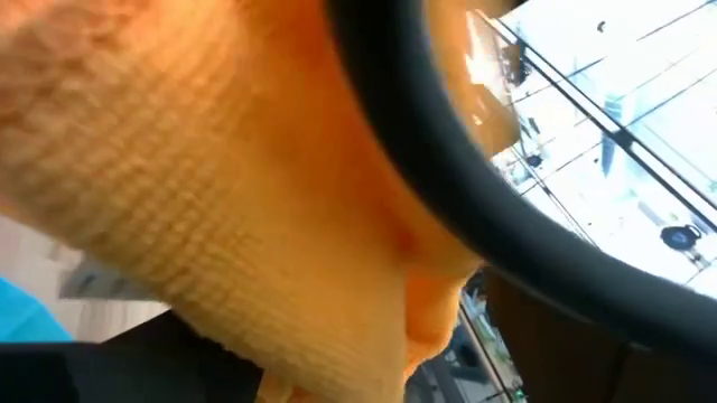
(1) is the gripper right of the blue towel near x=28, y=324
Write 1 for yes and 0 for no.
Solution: 1
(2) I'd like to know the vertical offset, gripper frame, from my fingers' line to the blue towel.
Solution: 18.0 centimeters down
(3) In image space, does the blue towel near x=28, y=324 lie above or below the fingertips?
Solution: below
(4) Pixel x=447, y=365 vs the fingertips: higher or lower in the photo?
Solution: lower
